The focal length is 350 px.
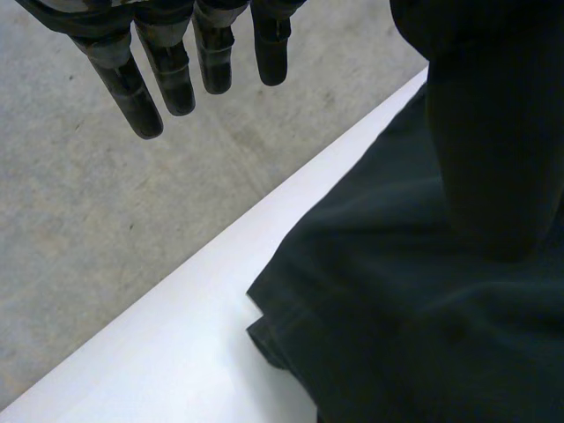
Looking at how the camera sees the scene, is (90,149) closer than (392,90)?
Yes

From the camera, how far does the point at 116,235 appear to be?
1.772ft

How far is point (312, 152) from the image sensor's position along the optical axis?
66.2cm

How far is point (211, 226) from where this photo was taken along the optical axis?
601mm

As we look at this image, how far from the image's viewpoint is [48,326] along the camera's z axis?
0.52 metres

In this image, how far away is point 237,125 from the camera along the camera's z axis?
59.7 centimetres

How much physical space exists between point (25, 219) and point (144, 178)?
0.17 meters

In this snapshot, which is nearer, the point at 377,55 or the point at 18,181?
the point at 18,181

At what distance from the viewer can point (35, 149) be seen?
481 mm

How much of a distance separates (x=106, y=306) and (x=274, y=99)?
1.467 feet

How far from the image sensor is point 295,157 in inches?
25.59

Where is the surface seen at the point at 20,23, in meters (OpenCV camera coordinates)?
(-0.349, -0.254, 0.457)

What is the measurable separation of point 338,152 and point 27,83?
47.0 centimetres

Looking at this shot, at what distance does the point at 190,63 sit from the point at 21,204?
32.4cm

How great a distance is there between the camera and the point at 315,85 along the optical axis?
2.121ft

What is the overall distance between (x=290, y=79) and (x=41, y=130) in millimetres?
401

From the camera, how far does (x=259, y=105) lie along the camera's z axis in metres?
0.61

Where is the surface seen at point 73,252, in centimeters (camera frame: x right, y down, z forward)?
(-31.5, 5.7, 51.8)

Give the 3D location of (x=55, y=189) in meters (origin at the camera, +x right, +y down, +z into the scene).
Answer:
(-0.330, -0.036, 0.498)

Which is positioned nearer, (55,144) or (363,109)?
(55,144)

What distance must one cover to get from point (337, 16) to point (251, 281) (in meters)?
0.53
